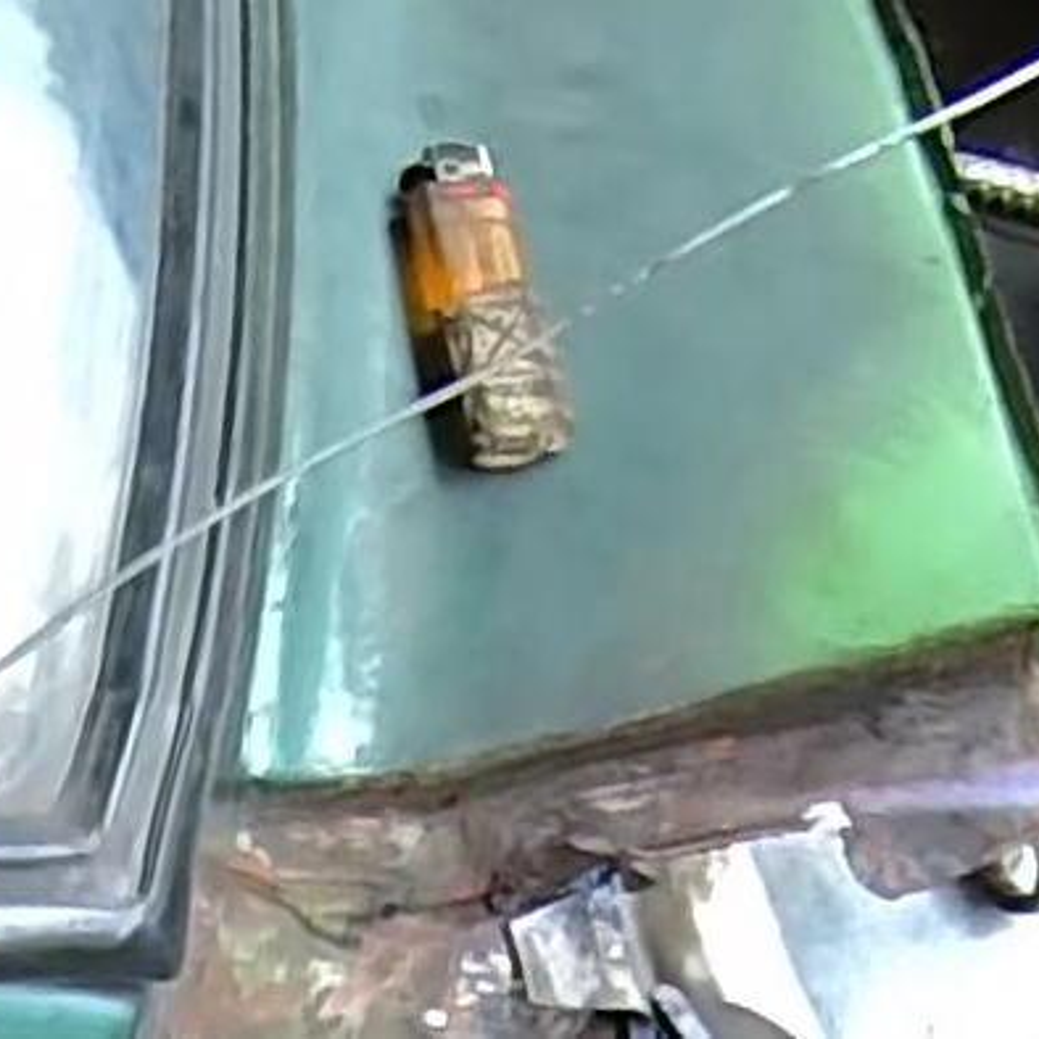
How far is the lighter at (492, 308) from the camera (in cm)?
38.1
